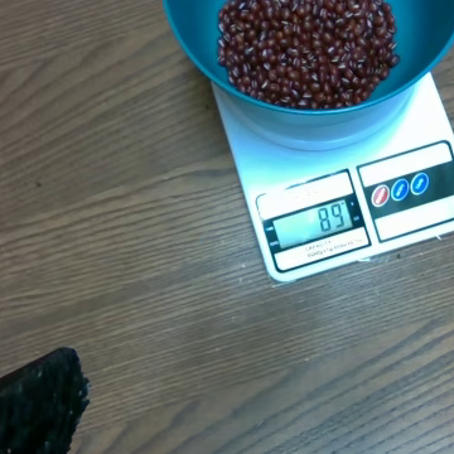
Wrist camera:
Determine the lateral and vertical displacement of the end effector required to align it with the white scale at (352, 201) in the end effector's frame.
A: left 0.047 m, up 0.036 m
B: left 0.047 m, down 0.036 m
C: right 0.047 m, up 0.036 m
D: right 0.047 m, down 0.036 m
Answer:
D: right 0.047 m, down 0.036 m
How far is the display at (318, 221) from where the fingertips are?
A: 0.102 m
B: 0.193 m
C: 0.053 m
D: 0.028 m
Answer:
B: 0.193 m
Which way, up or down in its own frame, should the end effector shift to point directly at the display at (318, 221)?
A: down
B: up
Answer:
A: down
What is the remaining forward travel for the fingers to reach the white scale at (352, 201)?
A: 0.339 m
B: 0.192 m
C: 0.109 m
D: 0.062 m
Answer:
B: 0.192 m
